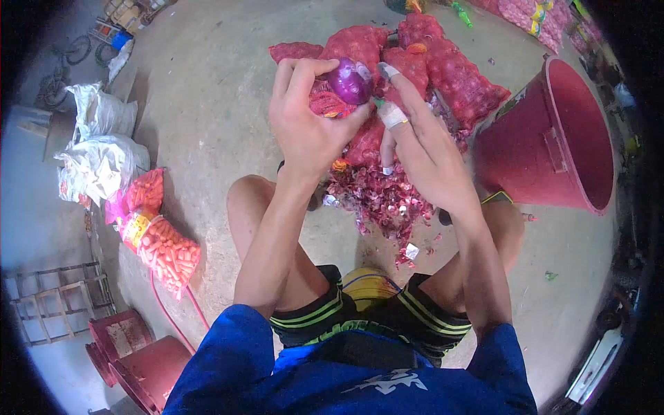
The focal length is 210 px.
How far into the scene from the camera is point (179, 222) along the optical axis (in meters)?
0.97

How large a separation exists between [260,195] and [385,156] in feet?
0.71

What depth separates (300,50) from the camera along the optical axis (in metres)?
0.69

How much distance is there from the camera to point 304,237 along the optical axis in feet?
2.77

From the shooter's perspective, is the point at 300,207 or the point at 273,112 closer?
the point at 273,112

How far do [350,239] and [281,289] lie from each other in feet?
1.74

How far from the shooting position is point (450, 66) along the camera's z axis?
0.58 m

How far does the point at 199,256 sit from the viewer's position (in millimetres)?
916

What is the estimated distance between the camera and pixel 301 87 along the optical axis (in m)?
0.17

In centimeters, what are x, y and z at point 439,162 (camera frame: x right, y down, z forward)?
(10.9, -4.3, 17.9)

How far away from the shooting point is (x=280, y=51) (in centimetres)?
69.2

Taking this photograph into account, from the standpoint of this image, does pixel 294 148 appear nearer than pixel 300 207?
Yes

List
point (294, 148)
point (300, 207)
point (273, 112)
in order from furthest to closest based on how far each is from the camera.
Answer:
1. point (300, 207)
2. point (294, 148)
3. point (273, 112)

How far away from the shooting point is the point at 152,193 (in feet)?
2.79

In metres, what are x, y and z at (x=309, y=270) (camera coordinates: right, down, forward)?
(-0.028, 0.124, 0.410)

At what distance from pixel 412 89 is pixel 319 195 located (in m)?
0.66

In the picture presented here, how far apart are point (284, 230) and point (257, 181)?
0.458 ft

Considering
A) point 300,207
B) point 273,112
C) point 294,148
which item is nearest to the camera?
point 273,112

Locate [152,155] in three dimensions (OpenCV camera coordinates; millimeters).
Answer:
(-1110, -342, 1017)

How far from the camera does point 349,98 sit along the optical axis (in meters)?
0.21

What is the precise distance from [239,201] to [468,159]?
34.40 inches

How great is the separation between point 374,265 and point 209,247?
776 mm
